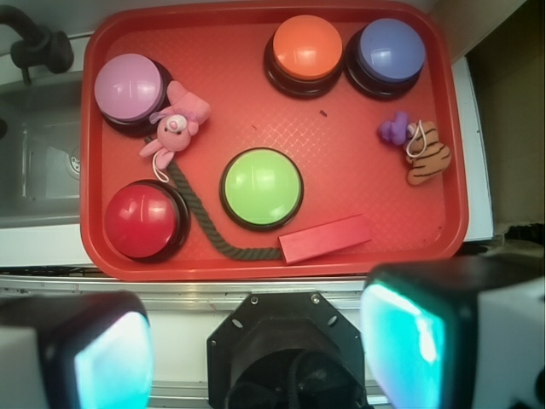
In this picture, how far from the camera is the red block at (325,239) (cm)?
28.5 cm, roughly.

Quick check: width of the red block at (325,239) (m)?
I'd say 0.028 m.

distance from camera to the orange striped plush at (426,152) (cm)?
Somewhere near 27.8 cm.

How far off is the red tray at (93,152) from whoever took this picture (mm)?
I'd estimate 294 mm.

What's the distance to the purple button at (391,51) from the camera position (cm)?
Roughly 28.3 cm from the viewpoint.

